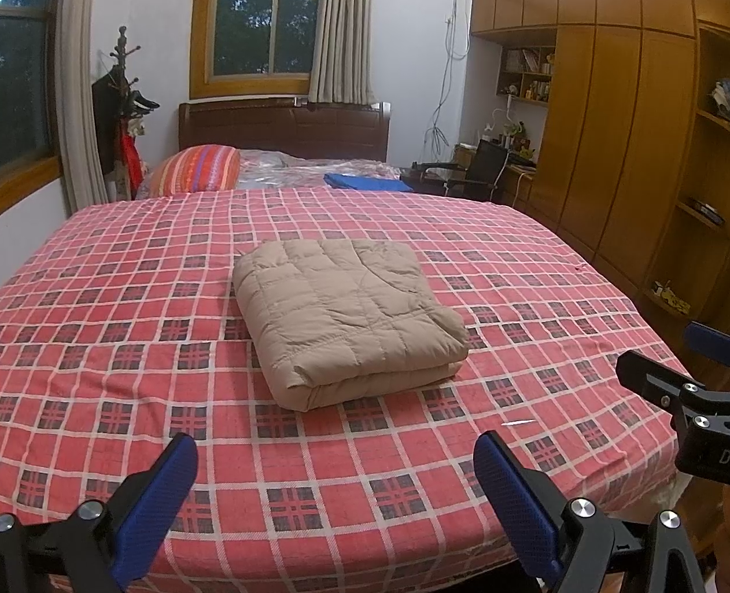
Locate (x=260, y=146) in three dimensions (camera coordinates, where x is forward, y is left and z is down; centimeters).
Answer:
(277.3, 87.8, -131.8)

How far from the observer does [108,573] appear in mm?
39

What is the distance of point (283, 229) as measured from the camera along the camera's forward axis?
51.7 cm

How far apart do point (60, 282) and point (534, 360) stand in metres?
0.590

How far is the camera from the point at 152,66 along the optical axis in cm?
220.6

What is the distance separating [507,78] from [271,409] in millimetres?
3561

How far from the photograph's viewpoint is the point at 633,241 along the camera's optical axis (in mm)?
1332

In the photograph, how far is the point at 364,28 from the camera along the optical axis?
2.320 metres

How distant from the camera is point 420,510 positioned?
176 mm

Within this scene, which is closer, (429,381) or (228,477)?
(228,477)

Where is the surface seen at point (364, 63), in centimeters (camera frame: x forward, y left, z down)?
(250.4, -3.3, -196.8)

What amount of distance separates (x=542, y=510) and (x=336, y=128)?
312.6 cm

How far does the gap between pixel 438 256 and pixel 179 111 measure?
10.120 ft

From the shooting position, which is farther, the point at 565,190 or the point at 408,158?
the point at 408,158

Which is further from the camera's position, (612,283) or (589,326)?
(612,283)

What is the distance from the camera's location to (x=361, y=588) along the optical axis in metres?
0.158

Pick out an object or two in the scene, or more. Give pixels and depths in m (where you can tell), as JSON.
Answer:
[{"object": "folded beige quilted garment", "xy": [345, 317], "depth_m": 0.254}, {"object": "blue folded cloth", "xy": [365, 182]}, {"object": "bed", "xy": [47, 380], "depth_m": 0.213}, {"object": "striped pillow", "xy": [197, 169], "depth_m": 1.270}]

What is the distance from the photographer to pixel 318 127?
2.771 m
